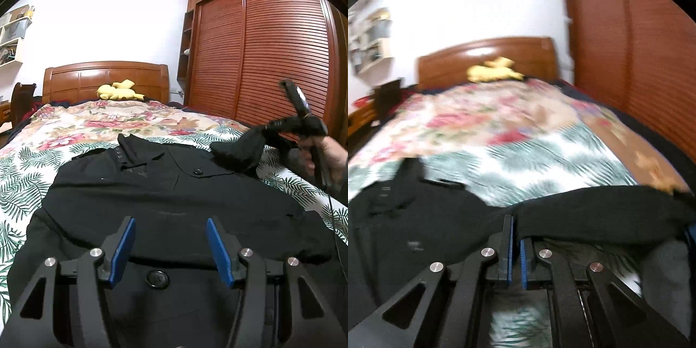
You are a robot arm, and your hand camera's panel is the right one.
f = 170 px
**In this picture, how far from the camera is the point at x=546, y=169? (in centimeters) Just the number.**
35.3

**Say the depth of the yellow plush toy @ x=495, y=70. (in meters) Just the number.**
1.246

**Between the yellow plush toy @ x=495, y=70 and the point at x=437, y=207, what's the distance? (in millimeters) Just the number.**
1393

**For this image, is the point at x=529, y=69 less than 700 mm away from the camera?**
No.

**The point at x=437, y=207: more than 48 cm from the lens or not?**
No.

